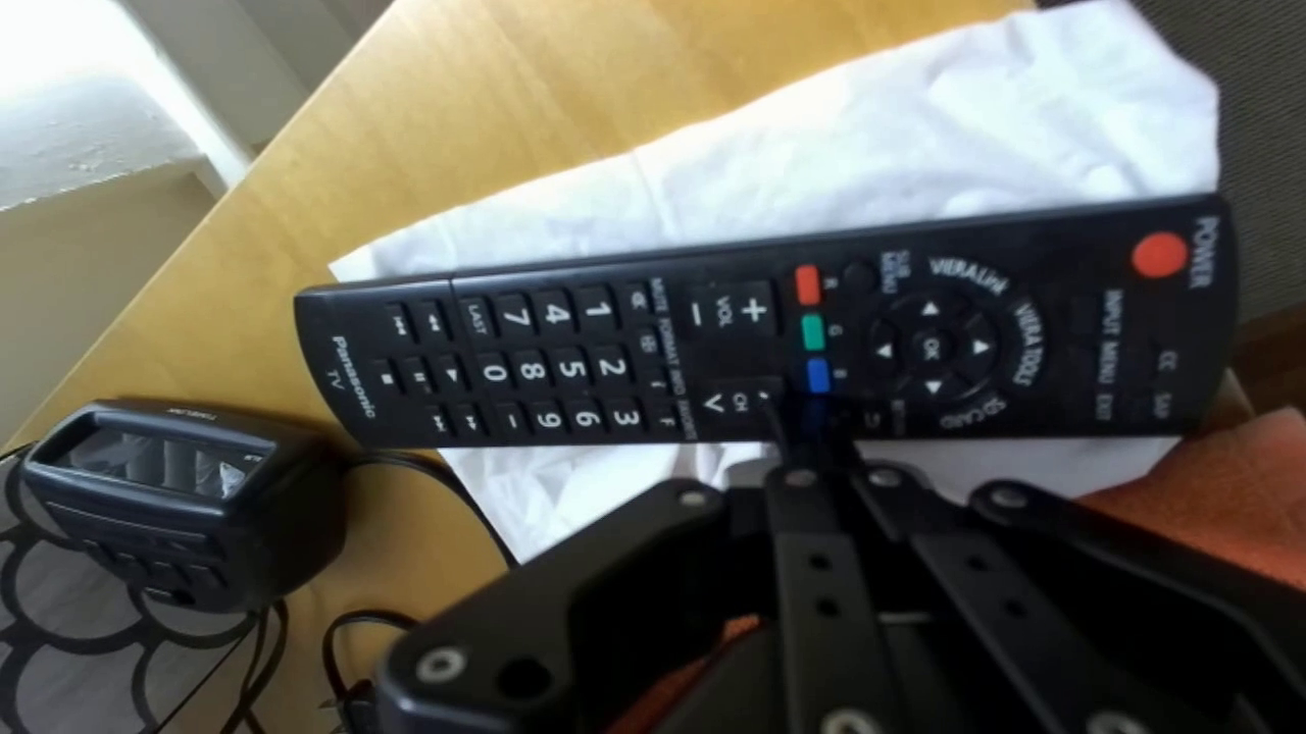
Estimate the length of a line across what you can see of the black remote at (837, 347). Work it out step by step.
True size ≈ 21.6 cm
Opposite edges: (323, 396), (1233, 311)
Size in pixels = √((1233 − 323)² + (396 − 311)²) = 914 px
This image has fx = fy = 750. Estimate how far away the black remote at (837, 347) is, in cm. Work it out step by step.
Depth = focal length × true size / size in pixels = 750 × 21.6 / 914 = 17.7 cm
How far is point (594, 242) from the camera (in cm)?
18.6
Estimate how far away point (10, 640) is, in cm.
26.2
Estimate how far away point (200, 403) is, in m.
0.262
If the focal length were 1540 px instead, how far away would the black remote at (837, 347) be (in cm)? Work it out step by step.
Depth = focal length × true size / size in pixels = 1540 × 21.6 / 914 = 36.4 cm
